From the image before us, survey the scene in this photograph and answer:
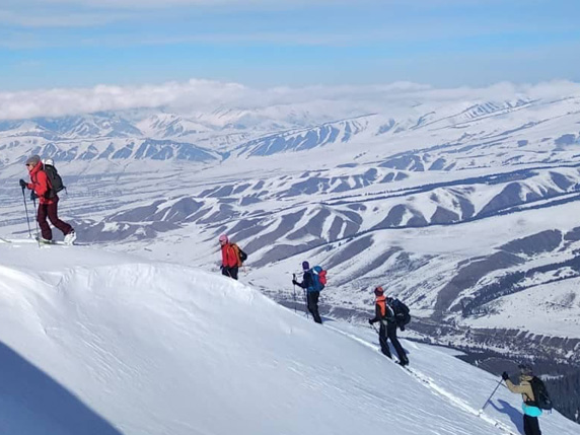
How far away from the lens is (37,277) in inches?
664

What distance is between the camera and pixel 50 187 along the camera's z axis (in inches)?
767

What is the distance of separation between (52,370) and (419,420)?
868 cm

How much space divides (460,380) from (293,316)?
651 cm

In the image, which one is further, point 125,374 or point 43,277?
point 43,277

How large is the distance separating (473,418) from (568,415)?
58.8 metres

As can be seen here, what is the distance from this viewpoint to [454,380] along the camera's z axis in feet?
74.7

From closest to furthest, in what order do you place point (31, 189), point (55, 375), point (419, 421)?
point (55, 375)
point (419, 421)
point (31, 189)

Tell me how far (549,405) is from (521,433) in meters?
1.65

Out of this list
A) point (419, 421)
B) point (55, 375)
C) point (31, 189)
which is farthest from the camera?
point (31, 189)

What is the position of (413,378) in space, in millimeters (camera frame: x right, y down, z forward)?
(3767, 4933, 20812)

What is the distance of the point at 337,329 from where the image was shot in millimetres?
25874

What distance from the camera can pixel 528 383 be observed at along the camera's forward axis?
17.4 m

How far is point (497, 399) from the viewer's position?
22031mm

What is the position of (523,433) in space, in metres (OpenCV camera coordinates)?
(6.36, 5.88, 18.66)

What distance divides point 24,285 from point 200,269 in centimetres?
648

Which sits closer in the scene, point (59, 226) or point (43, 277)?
point (43, 277)

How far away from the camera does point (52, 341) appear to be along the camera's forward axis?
14.2 meters

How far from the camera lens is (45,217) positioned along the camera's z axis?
20.2 m

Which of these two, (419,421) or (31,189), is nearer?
(419,421)

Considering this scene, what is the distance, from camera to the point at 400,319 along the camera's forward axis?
21.1 m

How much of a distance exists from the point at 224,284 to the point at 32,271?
569 centimetres

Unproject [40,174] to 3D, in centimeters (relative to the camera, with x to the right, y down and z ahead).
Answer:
(-732, -125, 1931)
